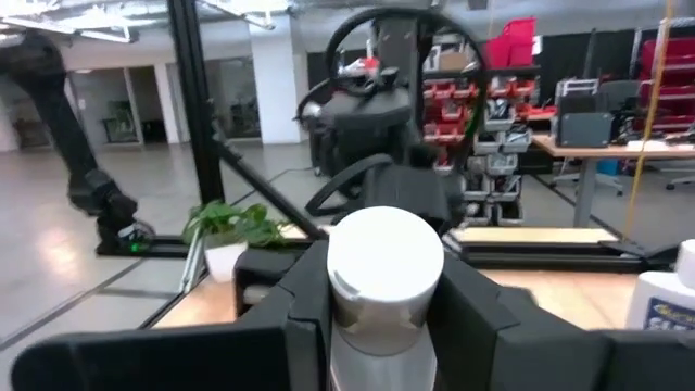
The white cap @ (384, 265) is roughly 2.4 cm across.
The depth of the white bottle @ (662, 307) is 26.1 cm.
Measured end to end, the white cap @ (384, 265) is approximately 3.8 cm.
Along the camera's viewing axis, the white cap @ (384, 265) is 8.2 cm out.
